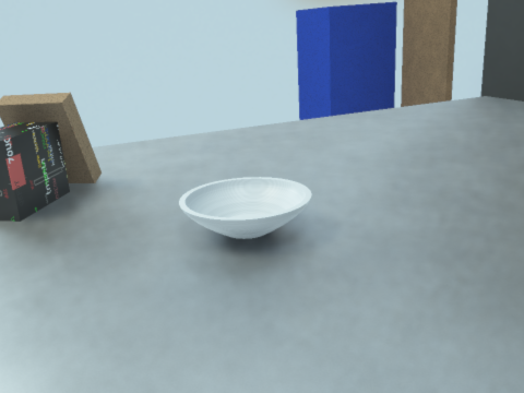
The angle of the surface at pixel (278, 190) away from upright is 42 degrees.
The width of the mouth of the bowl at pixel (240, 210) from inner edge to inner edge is 4 inches.
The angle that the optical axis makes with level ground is 19 degrees.
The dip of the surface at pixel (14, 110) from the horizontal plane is 70 degrees.
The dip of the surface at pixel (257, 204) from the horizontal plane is 36 degrees.
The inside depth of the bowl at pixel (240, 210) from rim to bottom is 1 inch.
